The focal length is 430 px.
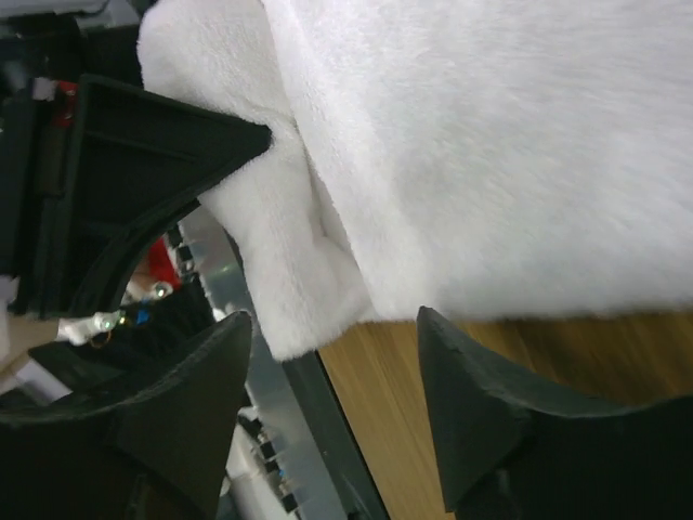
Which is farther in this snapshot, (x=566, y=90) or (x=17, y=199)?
(x=17, y=199)

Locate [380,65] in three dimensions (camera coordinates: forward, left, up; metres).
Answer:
(0.140, -0.011, 0.065)

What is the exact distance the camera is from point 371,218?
17.2cm

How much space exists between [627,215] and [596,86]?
28 mm

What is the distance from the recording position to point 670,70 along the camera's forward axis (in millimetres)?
75

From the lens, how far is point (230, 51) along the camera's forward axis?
7.42 inches

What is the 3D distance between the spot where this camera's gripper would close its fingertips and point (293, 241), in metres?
0.053

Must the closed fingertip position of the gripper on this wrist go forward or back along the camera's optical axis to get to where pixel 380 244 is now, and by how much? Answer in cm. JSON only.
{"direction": "forward", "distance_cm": 2.4}

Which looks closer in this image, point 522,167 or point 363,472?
point 522,167

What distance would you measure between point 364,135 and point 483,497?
0.125 metres

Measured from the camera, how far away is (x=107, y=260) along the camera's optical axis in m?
0.181

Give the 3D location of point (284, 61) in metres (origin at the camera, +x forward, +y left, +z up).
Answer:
(0.180, 0.027, 0.085)

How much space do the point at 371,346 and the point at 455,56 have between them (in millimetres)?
169

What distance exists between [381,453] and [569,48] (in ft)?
0.937

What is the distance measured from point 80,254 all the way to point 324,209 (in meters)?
0.103

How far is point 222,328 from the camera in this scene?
4.78 inches

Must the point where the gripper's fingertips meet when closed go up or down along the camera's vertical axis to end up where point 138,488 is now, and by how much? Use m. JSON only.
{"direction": "down", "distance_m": 0.018}

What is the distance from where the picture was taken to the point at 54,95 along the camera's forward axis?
0.561 ft

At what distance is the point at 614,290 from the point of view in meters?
0.100

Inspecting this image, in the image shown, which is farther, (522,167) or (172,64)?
(172,64)

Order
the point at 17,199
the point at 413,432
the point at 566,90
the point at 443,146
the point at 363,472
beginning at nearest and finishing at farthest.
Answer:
the point at 566,90 < the point at 443,146 < the point at 17,199 < the point at 413,432 < the point at 363,472

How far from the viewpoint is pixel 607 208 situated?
93 mm

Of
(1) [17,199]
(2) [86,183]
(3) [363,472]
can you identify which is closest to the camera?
(1) [17,199]

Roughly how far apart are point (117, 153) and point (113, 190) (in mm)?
16

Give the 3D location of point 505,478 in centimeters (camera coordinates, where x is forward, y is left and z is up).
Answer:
(6.8, -2.5, -3.5)

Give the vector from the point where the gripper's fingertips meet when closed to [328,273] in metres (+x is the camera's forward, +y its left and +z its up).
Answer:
(0.041, 0.004, 0.015)

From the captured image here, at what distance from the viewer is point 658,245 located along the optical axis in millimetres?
88
